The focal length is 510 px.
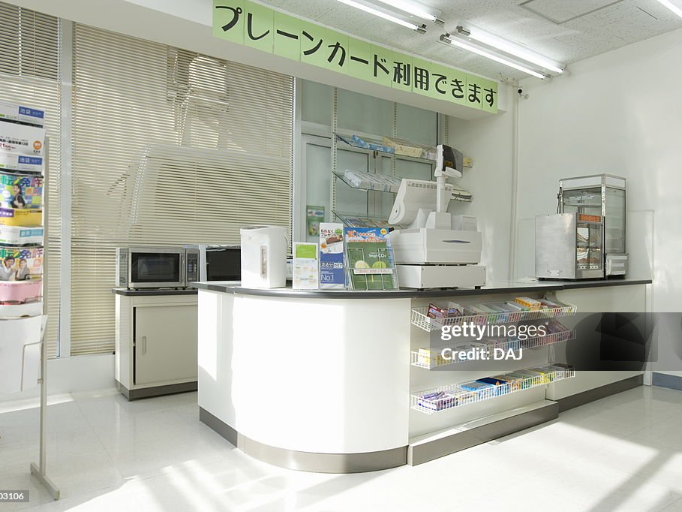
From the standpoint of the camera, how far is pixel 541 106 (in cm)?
630

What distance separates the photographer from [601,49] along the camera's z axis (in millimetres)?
5548

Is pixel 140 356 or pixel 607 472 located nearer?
pixel 607 472

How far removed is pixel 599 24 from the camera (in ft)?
16.4

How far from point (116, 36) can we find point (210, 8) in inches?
57.6

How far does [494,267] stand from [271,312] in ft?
14.9

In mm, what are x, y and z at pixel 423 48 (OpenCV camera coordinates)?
(903, -2266, 5540)

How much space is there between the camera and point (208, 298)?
147 inches

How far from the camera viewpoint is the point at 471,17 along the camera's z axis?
490 cm

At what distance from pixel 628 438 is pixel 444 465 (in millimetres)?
1495

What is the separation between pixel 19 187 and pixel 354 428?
7.26ft

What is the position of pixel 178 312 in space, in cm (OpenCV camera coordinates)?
(-152, 53, 481)

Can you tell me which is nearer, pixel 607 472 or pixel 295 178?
pixel 607 472

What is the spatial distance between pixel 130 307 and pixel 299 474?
240 centimetres

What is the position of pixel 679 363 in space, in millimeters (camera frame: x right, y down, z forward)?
(3404, 1083, 5029)

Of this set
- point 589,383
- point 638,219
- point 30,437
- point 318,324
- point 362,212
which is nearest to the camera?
point 318,324

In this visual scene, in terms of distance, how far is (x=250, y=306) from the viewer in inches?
127

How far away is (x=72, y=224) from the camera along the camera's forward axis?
4884mm

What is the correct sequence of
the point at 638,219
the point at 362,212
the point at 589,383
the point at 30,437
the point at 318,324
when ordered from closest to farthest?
the point at 318,324
the point at 30,437
the point at 589,383
the point at 638,219
the point at 362,212

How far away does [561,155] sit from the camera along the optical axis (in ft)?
19.9

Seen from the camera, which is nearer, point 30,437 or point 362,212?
point 30,437

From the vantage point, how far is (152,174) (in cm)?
528

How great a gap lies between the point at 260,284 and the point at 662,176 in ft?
14.3
